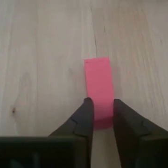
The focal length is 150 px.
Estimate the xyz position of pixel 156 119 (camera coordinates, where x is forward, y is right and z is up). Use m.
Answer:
(0.095, 0.046, -0.023)

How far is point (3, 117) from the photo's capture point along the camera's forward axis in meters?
0.095

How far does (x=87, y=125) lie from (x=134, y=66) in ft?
0.185

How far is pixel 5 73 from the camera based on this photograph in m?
0.100

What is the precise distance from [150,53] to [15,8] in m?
0.102

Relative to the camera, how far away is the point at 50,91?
0.098 meters

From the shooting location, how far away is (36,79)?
0.100 m

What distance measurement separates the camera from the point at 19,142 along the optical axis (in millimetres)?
34

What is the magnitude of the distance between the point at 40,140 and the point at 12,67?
80 millimetres

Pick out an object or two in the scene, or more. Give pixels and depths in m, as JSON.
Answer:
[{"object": "pink eraser", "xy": [99, 88], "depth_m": 0.106}]

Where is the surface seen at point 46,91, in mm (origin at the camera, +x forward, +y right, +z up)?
(98, -24, -5)

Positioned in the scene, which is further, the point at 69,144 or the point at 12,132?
the point at 12,132

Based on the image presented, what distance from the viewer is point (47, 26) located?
0.107m

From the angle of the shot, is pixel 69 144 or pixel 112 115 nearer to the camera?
pixel 69 144

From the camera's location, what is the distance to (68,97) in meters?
0.098

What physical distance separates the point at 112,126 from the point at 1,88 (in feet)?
0.252

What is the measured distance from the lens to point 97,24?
4.26 inches
